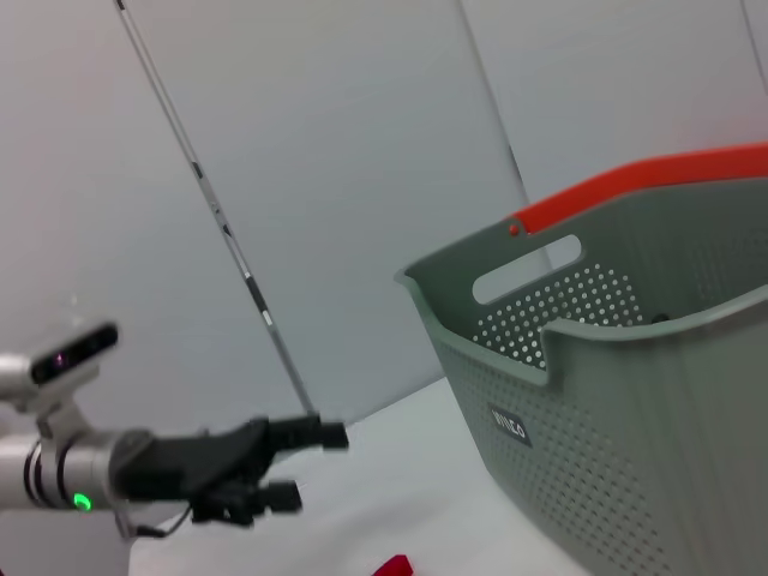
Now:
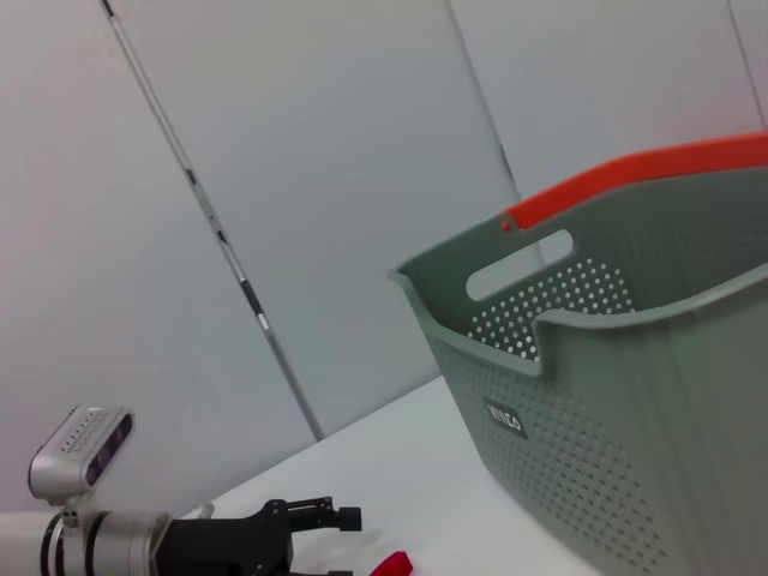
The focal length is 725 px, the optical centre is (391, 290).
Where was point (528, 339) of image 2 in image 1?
[534, 343]
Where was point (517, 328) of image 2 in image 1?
[523, 332]
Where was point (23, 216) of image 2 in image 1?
[29, 209]
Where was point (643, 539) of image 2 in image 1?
[647, 552]
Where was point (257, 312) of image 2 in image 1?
[261, 309]
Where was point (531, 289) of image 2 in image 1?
[537, 294]
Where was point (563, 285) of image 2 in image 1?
[570, 290]
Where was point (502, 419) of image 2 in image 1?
[506, 425]
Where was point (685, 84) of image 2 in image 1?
[698, 90]
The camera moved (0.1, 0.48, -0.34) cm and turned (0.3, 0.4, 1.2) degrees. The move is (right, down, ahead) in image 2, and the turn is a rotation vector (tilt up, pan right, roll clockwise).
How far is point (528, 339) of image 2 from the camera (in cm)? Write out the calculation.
Same point in image 1: (534, 343)
Lens distortion: small
Corrected for the turn = (534, 343) rotated by (-0.3, -0.4, -1.2) degrees = (530, 344)
Parallax in y = 344 - 339 = 5 px, too small to triangulate
Depth: about 66.8 cm
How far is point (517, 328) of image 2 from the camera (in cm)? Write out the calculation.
Same point in image 1: (523, 332)
Lens distortion: small
Corrected for the turn = (523, 332) rotated by (-0.3, -0.4, -1.2) degrees = (519, 333)
Parallax in y = 333 - 328 = 5 px, too small to triangulate
Depth: about 66.3 cm
